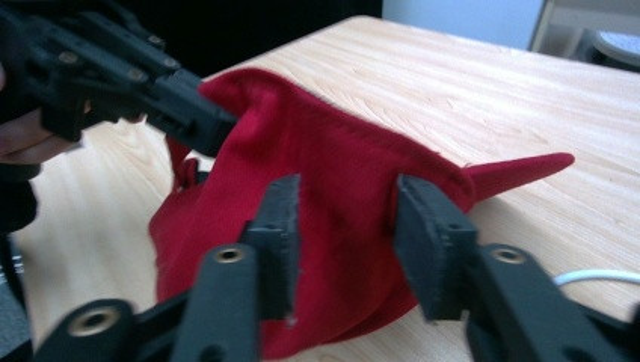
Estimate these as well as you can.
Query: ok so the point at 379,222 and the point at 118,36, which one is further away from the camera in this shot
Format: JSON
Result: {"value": "point at 118,36"}
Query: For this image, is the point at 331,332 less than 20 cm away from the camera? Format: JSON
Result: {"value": true}
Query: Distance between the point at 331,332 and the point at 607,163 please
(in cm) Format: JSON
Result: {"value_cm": 29}
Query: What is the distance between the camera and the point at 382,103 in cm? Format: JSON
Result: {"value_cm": 38}
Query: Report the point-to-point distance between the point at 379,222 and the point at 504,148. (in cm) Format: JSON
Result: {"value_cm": 25}
